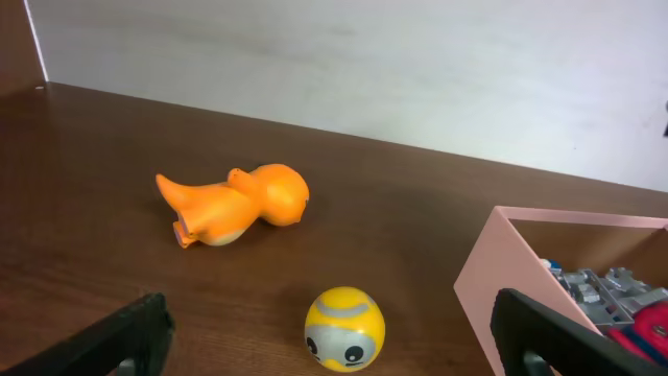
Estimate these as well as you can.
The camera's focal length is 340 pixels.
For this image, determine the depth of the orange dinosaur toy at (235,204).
12.5 inches

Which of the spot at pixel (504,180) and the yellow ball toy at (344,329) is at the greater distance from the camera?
the spot at pixel (504,180)

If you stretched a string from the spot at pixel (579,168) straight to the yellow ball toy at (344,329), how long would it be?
24.4 inches

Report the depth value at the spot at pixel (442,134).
24.3 inches

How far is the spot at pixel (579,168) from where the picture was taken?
24.7 inches

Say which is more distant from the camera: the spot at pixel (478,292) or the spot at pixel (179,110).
the spot at pixel (179,110)

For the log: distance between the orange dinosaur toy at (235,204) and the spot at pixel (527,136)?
21.1 inches

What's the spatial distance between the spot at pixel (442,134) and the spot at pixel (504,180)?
5.2 inches

